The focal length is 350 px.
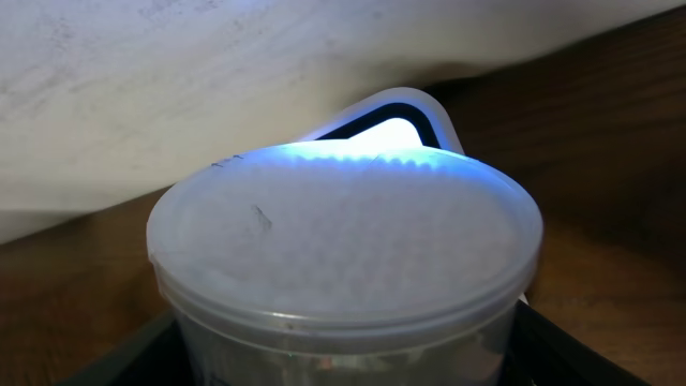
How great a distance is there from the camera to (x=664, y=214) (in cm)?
16.7

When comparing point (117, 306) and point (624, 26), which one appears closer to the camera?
point (624, 26)

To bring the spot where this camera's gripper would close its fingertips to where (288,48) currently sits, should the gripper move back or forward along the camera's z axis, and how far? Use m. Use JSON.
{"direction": "forward", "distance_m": 0.095}

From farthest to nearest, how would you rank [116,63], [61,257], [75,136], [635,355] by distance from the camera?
1. [61,257]
2. [75,136]
3. [116,63]
4. [635,355]

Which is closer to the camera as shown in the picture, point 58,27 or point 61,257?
point 58,27

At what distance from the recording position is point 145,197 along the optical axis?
0.366 m

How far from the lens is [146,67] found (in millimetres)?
192

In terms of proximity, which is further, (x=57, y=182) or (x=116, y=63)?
(x=57, y=182)

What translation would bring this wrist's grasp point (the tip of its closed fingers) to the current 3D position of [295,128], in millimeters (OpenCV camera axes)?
(-34, -84, 175)

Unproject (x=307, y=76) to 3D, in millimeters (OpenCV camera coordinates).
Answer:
(-20, -70, 213)

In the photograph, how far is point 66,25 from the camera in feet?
0.531

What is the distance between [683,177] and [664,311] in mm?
65

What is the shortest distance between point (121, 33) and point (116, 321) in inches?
11.51

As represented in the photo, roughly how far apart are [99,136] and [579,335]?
328 millimetres

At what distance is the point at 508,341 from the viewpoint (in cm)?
8.0

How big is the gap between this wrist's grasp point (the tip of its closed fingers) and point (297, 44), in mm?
148

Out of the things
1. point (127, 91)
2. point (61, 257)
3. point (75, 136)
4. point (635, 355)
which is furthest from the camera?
point (61, 257)

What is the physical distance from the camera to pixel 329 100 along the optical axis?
23.9 centimetres

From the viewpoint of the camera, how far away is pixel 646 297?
0.163 metres

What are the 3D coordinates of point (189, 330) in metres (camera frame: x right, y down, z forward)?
(-0.031, 0.028, 0.071)

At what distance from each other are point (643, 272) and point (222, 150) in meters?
0.286

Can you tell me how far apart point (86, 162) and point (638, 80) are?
1.283 feet

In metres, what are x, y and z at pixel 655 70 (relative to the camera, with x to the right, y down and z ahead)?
(0.167, -0.064, 0.182)

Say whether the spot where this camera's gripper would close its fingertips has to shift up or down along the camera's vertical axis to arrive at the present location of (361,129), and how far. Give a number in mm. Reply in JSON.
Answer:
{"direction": "up", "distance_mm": 62}

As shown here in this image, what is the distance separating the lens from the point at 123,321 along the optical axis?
33.6 cm

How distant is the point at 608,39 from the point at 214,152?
283 mm

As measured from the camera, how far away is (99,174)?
12.41 inches
